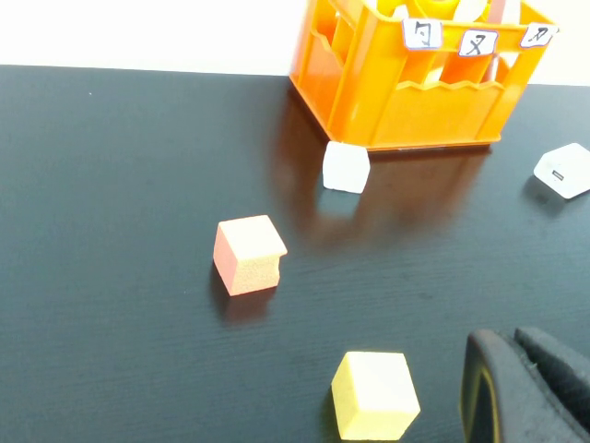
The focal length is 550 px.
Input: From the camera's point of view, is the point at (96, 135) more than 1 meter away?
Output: no
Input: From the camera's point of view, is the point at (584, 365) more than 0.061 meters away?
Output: yes
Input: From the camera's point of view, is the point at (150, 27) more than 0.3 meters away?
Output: yes
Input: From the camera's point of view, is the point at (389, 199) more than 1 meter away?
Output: no
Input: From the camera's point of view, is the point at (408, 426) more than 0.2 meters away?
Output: yes
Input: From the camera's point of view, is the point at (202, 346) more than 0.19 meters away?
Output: yes
